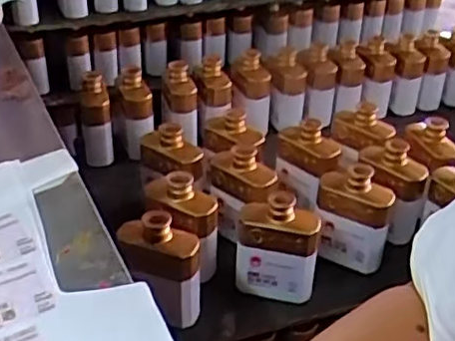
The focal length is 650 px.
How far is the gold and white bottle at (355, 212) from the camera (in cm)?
99.4
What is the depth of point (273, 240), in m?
0.907
